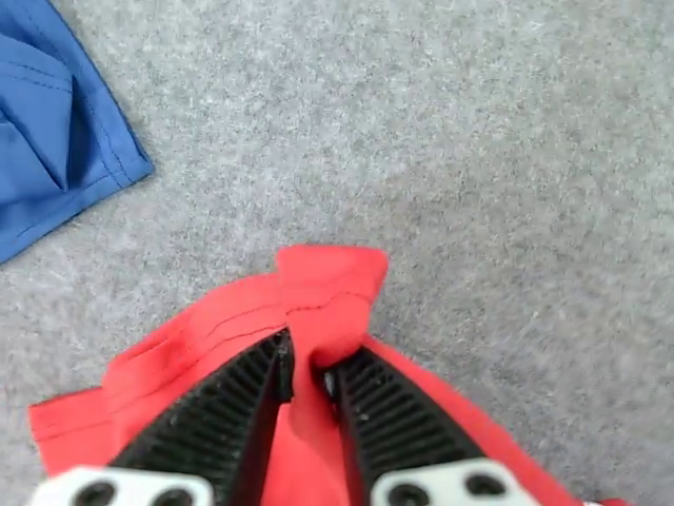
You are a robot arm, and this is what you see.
(1) Give me the range from the camera to pixel [612, 448].
a. 10.2 cm b. 16.8 cm c. 27.8 cm d. 46.1 cm
Solution: c
(2) Give me the range from the camera to the blue shirt located at [53, 117].
a. 21.9 cm b. 47.6 cm
Solution: a
(3) Give me the range from the camera to pixel [653, 450].
a. 64.0 cm b. 96.6 cm c. 28.1 cm d. 42.4 cm
Solution: c
(4) Give me the range from the camera to pixel [163, 232].
a. 9.5 cm b. 24.8 cm c. 15.3 cm d. 5.8 cm
Solution: b
(5) Give me the range from the camera to pixel [122, 263].
a. 42.4 cm b. 24.8 cm c. 8.5 cm d. 14.5 cm
Solution: b
(6) Give me the range from the camera to pixel [43, 474].
a. 13.8 cm b. 25.4 cm
Solution: b
